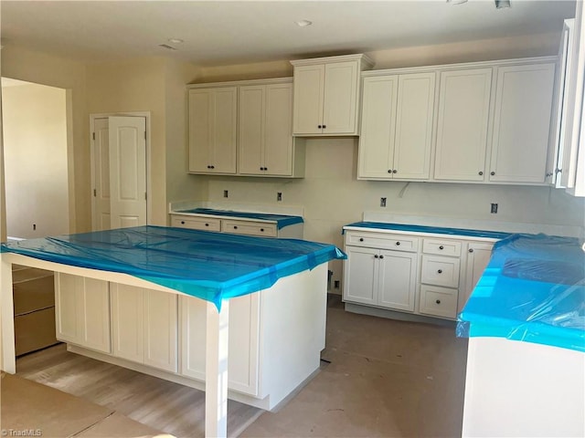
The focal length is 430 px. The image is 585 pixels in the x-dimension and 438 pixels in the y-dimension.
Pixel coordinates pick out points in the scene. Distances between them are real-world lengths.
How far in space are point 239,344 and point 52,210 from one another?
606 centimetres

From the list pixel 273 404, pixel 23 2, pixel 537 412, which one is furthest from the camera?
pixel 23 2

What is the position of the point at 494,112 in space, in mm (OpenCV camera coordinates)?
(1794, -944, 3775)

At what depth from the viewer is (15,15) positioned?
3.67 metres

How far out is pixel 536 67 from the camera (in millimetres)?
3588

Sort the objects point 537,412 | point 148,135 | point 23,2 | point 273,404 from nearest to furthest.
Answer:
point 537,412, point 273,404, point 23,2, point 148,135

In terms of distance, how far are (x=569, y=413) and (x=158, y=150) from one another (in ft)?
15.1

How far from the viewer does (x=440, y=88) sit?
13.0ft

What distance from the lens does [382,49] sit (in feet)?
14.6

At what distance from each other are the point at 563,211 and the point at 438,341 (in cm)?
167

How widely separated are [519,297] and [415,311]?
2.22m

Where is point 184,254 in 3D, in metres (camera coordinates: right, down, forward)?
(-0.65, 0.21, 2.56)

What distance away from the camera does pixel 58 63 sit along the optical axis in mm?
5133

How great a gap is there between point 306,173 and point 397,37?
5.68 ft

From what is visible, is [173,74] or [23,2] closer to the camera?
[23,2]

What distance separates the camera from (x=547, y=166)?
354cm

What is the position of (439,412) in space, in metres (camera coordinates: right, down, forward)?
(0.86, 1.13, 2.49)

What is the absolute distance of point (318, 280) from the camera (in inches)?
114

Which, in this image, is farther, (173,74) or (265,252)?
(173,74)

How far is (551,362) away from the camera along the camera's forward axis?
63.4 inches

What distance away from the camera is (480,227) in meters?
4.17

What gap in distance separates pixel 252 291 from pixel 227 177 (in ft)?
11.7
